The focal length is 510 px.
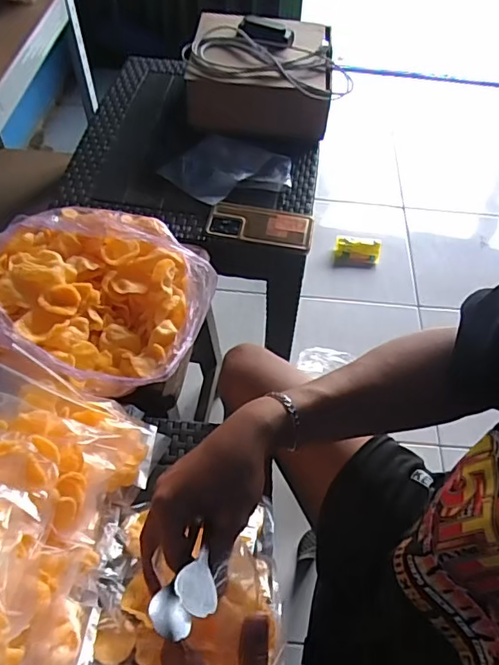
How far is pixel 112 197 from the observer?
870 mm

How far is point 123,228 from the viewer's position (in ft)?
2.289

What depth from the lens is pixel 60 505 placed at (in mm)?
447

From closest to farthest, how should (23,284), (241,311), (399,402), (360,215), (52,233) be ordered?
(399,402), (23,284), (52,233), (241,311), (360,215)

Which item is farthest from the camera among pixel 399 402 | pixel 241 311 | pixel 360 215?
pixel 360 215

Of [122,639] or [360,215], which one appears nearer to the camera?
[122,639]

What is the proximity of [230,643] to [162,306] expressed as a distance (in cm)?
39.7

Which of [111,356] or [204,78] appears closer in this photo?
[111,356]

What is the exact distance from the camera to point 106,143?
0.974m

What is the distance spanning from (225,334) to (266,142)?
1.844ft

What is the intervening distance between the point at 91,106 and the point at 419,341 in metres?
1.009

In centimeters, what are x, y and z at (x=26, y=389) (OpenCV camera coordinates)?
(-23.6, 6.1, 55.0)

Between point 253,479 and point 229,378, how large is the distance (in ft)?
1.025

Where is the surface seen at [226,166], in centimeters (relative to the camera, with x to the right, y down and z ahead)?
(-4.0, -29.0, 91.1)

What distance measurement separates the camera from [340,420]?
0.403m

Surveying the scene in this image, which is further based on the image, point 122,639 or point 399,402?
point 122,639

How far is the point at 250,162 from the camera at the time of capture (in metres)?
0.910

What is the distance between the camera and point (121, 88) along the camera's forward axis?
106.1cm

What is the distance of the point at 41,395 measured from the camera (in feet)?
1.796

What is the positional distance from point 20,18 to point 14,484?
0.833 meters

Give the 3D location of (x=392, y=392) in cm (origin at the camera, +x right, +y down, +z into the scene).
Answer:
(11.5, 4.9, 40.8)

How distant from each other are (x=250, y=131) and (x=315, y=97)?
0.447 feet

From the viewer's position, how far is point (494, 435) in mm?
319
